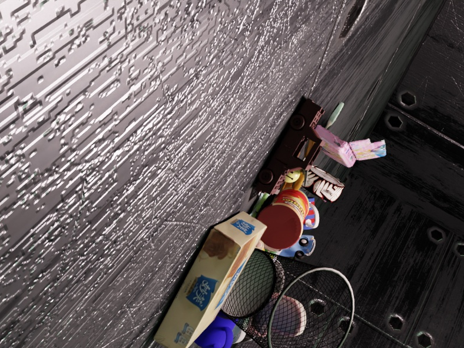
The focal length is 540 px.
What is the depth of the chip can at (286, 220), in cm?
108.7
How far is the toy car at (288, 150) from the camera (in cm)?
89.2
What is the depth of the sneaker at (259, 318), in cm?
139.7
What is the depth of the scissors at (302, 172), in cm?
105.5
